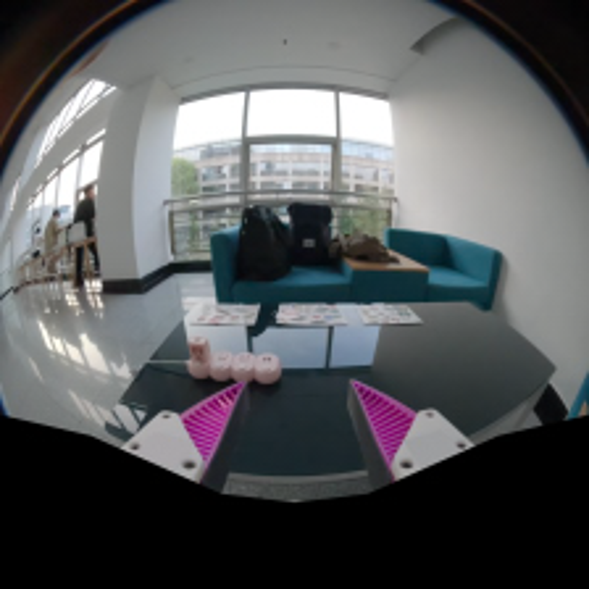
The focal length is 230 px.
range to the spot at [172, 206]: 284 cm.
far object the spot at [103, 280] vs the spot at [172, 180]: The spot at [172, 180].
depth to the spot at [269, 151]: 270 cm.
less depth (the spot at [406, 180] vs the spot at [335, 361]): The spot at [335, 361].
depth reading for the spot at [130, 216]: 204 cm.
